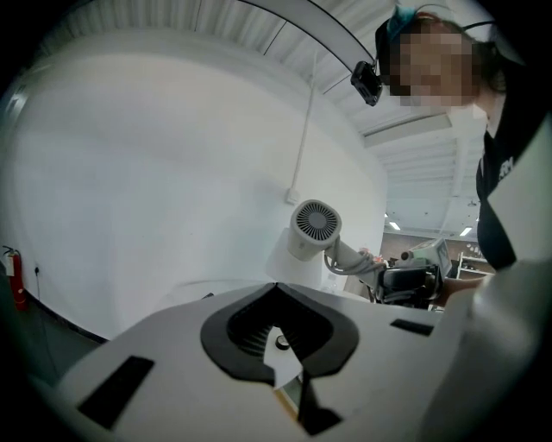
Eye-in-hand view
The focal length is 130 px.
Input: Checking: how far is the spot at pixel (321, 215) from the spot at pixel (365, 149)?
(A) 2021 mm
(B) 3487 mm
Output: A
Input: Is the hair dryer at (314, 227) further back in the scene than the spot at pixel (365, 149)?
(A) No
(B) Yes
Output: A
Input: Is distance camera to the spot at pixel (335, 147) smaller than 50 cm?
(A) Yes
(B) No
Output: B
